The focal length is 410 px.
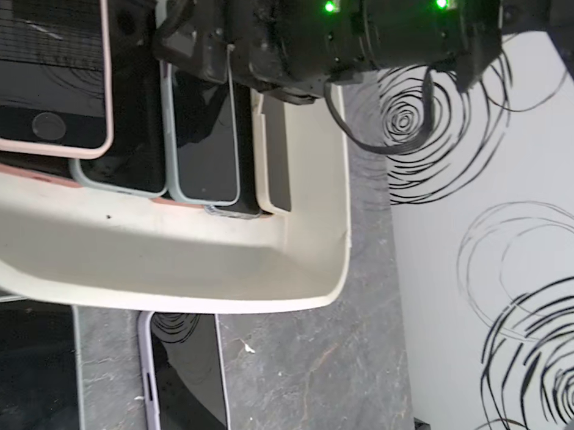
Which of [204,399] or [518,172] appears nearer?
[204,399]

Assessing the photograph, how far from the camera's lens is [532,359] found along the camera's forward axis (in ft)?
2.231

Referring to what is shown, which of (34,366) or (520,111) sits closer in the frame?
(34,366)

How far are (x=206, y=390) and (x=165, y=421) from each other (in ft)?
0.156

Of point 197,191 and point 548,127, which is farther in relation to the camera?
point 548,127

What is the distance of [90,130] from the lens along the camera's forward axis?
0.238 metres

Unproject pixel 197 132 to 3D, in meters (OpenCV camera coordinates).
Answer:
(-0.072, -0.060, 0.318)

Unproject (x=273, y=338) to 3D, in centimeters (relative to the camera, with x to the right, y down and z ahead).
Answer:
(-1.7, 12.1, 42.2)

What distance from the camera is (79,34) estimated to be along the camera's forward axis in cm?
24.4

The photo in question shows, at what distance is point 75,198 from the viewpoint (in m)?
0.259

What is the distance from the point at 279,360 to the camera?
42.4 cm

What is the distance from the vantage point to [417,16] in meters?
0.211

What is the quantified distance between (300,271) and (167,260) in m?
0.145

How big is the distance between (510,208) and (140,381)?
64.0 centimetres

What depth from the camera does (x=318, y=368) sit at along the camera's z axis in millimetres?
484

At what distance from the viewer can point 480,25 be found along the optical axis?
207 mm

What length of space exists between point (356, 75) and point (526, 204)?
56.5 cm
